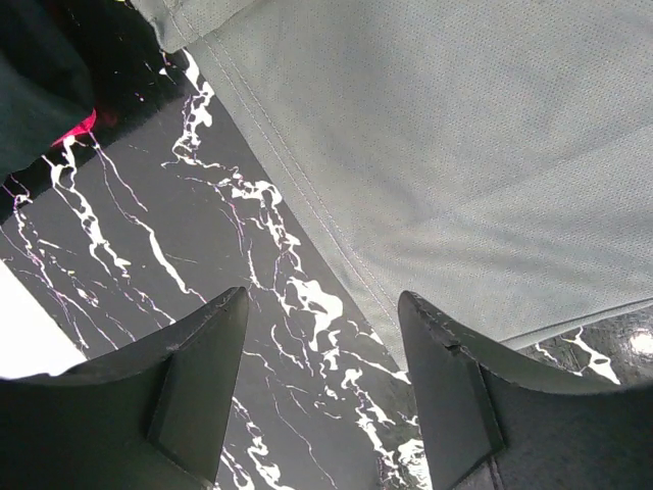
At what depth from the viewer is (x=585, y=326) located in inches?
8.56

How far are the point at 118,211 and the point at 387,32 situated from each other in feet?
0.661

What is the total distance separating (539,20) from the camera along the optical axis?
0.161 meters

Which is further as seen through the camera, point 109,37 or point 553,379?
point 109,37

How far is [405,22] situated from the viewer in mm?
169

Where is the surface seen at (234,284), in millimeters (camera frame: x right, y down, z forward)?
(-63, 24, 267)

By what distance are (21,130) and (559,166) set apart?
0.252 metres

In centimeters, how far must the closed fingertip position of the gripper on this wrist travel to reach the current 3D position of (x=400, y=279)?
9.4

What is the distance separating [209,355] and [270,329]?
177mm

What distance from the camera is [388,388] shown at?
27.5cm

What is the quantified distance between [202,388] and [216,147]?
16.0 cm

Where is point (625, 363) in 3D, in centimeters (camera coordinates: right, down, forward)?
(16.8, 6.5, 22.1)

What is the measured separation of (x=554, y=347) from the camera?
228mm

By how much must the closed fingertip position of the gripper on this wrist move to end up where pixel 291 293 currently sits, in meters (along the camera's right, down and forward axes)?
(-0.022, 0.010, 0.109)

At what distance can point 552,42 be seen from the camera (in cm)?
16.4

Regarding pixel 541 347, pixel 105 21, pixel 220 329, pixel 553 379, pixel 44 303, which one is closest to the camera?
pixel 553 379

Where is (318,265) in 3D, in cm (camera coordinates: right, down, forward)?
(-0.6, 1.0, 24.3)

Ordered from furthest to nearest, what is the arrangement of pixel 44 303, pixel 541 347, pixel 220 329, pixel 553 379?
pixel 44 303 > pixel 541 347 > pixel 220 329 > pixel 553 379

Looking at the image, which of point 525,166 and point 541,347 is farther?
point 541,347

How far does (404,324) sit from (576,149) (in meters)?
0.117

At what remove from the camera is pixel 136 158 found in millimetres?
242

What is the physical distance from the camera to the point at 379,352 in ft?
0.860

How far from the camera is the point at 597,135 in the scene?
0.175 m

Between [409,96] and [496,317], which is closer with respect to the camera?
[409,96]

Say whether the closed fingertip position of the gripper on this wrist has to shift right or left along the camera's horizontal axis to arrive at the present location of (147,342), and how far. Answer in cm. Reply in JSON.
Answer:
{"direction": "left", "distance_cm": 4.0}

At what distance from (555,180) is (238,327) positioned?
0.160 m

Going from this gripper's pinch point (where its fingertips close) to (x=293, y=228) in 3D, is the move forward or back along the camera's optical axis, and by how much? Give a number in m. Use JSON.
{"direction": "forward", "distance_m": 0.087}
